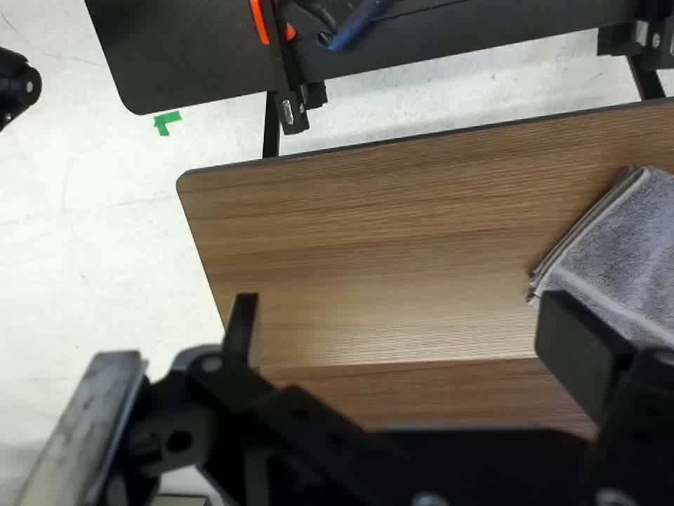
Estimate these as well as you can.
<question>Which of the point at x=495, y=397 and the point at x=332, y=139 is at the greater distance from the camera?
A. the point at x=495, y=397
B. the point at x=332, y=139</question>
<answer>B</answer>
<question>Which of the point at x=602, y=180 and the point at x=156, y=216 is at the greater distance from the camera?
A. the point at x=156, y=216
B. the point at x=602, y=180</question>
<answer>A</answer>
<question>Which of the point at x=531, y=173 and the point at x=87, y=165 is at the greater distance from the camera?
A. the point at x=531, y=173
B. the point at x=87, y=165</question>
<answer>B</answer>
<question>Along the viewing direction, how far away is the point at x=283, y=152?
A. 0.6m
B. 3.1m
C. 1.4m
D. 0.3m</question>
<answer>C</answer>
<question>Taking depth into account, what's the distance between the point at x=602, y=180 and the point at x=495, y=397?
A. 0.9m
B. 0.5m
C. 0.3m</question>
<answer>C</answer>
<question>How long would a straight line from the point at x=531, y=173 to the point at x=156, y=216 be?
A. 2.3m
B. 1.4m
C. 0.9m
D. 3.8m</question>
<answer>B</answer>
